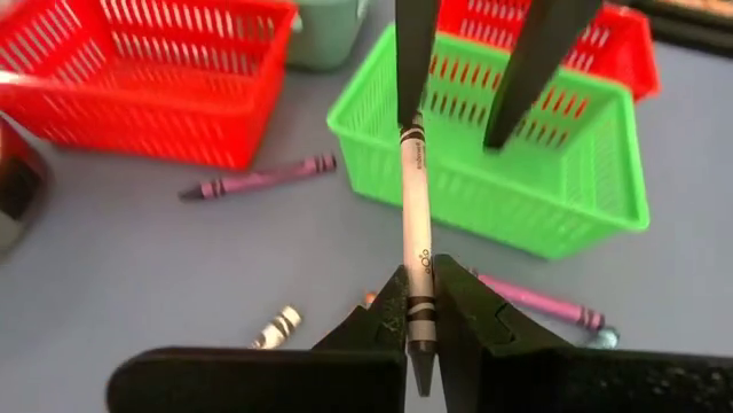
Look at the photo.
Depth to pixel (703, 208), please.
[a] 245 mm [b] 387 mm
[a] 245 mm
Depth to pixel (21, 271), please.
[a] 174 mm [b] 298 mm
[a] 174 mm
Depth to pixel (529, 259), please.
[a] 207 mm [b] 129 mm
[a] 207 mm
